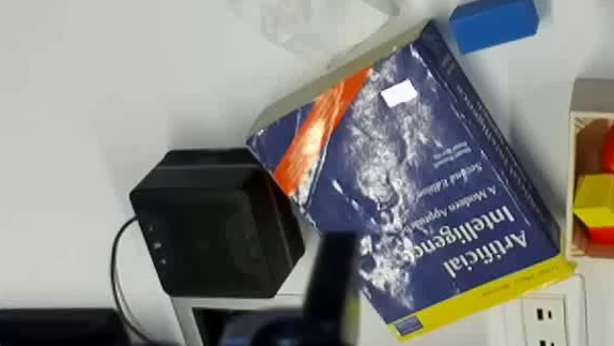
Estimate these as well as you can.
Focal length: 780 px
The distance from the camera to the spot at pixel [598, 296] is six hundred ninety-five millimetres.
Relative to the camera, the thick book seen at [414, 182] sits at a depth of six hundred thirty-two millimetres.
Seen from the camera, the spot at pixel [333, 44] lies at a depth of six hundred eighteen millimetres.
